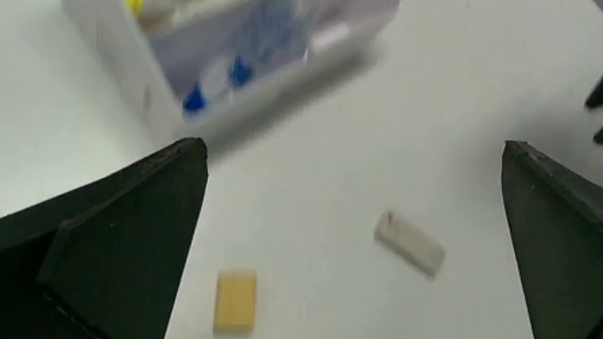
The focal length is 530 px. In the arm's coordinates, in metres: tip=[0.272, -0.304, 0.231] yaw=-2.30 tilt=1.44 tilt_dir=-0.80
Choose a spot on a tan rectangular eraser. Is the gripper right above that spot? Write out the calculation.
Tan rectangular eraser: at (238, 285)
Where the gripper would land: (196, 284)
Error right in the picture: about 0.023 m
Error up in the picture: about -0.001 m
Picture right, in the arm's axes = (cos(yaw), sin(yaw)) = (cos(-2.30), sin(-2.30)) = (-0.666, -0.746)
Picture up, in the arm's axes = (-sin(yaw), cos(yaw)) = (0.746, -0.666)
Move = error right * picture right + error up * picture up = 0.023 * (-0.666, -0.746) + (-0.001) * (0.746, -0.666) = (-0.016, -0.016) m
New position = tip + move = (0.272, -0.304) + (-0.016, -0.016) = (0.256, -0.320) m
Length of the move = sqrt((-0.016)^2 + (-0.016)^2) = 0.023 m
Lined up (within 0.02 m)? 0.023 >= 0.02, so no
